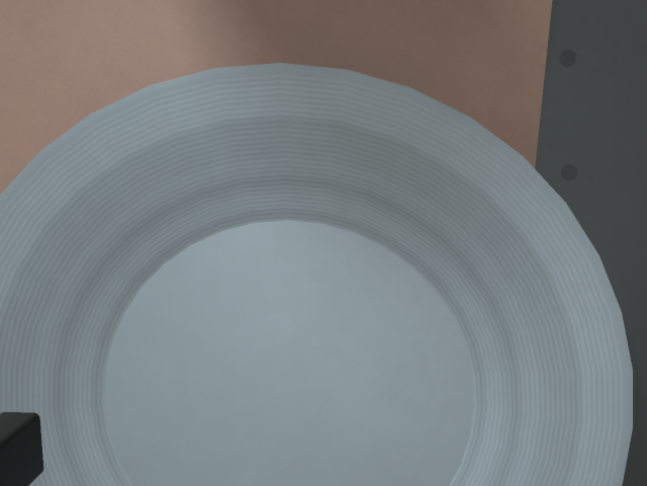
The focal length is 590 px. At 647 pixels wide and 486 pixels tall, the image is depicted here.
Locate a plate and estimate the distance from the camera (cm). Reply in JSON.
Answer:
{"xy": [289, 298], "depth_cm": 19.5}

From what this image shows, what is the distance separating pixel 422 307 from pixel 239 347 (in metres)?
0.063

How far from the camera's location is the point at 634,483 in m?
0.206

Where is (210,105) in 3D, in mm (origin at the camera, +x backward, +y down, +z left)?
(-174, -40, 33)

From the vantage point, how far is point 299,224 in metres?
0.191

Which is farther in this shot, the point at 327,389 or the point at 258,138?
the point at 327,389

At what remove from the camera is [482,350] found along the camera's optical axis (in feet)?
0.633

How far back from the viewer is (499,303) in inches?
7.33

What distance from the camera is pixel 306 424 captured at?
7.96 inches

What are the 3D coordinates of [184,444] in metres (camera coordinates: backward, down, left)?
(-0.206, 0.069, 0.048)

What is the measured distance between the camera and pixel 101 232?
18.8cm

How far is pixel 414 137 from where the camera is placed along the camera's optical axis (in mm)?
173

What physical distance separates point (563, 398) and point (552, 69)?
106 millimetres

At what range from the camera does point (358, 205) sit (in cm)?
18.6

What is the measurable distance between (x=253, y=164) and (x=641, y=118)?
0.413ft

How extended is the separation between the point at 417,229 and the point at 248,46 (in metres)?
0.078
